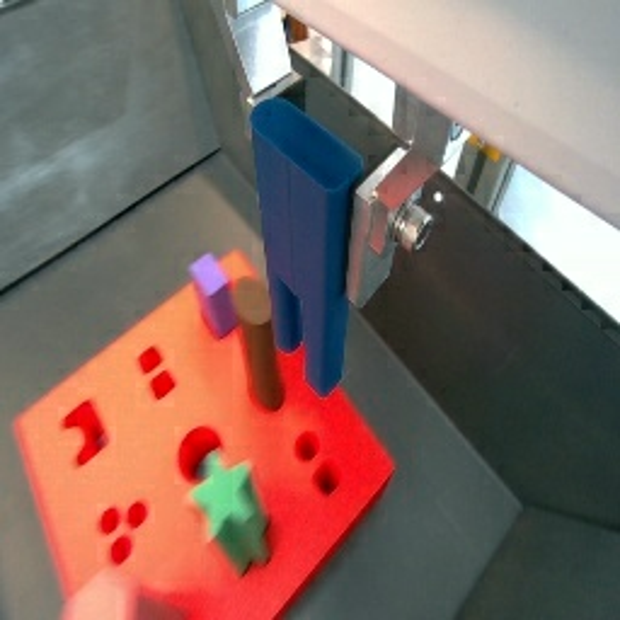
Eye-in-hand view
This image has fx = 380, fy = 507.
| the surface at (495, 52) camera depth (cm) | 6.1 |
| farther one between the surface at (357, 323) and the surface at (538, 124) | surface at (357, 323) |
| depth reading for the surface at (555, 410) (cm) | 28.7 |
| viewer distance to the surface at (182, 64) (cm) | 52.3 |
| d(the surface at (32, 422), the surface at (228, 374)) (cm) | 16.9 |
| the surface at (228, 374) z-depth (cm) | 34.0 |
